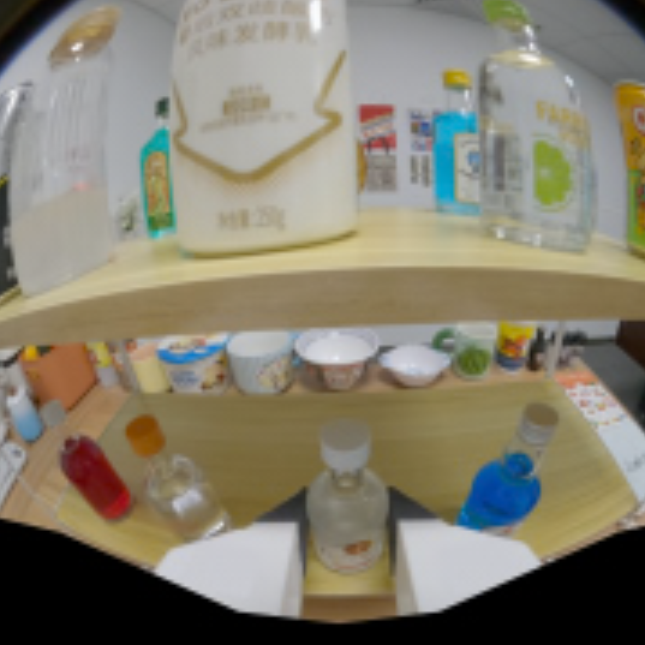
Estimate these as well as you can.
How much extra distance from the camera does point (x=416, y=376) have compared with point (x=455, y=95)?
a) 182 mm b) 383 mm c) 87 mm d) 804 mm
b
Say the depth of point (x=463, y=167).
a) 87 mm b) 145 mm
b
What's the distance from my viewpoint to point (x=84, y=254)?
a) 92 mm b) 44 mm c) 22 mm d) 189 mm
a
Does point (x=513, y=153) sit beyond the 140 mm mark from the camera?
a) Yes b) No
b
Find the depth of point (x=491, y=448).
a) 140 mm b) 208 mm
b
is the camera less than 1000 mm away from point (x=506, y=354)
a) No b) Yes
b
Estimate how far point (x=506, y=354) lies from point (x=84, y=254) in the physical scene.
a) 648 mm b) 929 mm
a
